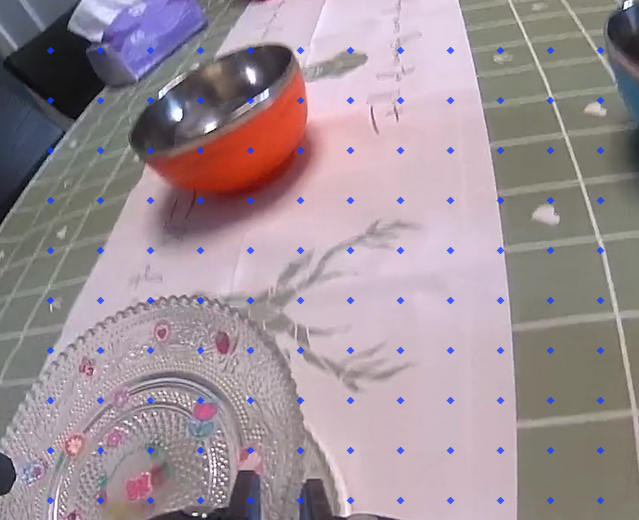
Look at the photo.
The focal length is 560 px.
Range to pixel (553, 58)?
About 383mm.

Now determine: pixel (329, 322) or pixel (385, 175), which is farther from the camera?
Pixel (385, 175).

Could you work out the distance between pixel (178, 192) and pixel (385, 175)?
About 176mm.

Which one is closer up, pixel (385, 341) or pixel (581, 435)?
Pixel (581, 435).

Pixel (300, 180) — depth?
About 379mm.

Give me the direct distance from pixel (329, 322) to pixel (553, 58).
About 273mm.

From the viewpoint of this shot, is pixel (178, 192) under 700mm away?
Yes.

